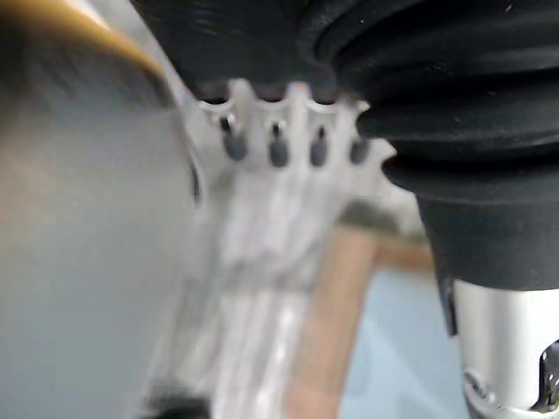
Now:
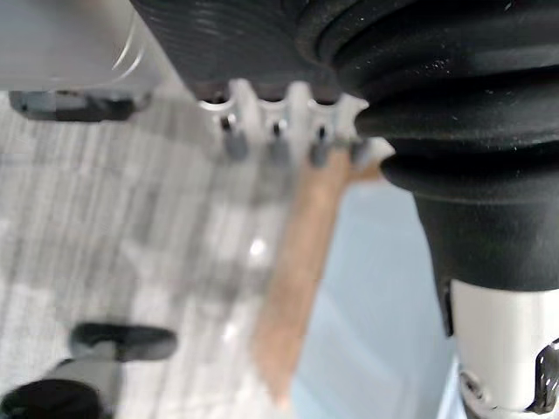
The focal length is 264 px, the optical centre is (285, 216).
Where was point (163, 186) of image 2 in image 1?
[187, 259]
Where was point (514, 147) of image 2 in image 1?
on the gripper
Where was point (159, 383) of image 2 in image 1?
out of view
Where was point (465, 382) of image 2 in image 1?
on the gripper
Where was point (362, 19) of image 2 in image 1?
on the gripper
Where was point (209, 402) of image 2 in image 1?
out of view
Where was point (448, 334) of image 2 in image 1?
on the gripper
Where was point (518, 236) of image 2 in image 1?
on the gripper
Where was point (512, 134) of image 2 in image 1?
on the gripper
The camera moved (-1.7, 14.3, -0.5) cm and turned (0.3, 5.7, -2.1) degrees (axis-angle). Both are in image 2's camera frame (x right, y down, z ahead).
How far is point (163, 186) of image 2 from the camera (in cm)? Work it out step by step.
Match in image 1: (187, 259)
Lens distortion: small
Corrected for the turn = (187, 259) rotated by (-0.3, -5.7, 2.1) degrees = (154, 258)
Parallax in y = 258 − 186 = 72 px
Pixels from centre = 258 − 216 = 42 px
Depth = (focal length × move down − pixels from centre × move ahead) / parallax = (264 × 14.3 − 42 × (-0.5)) / 72 = (3775.2 − (-21)) / 72 = 3796.2 / 72 = 52.7 cm
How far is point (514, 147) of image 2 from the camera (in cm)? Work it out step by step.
Match in image 1: it moves with the camera, so can't triangulate
Depth by eye ≈ 5.0 cm
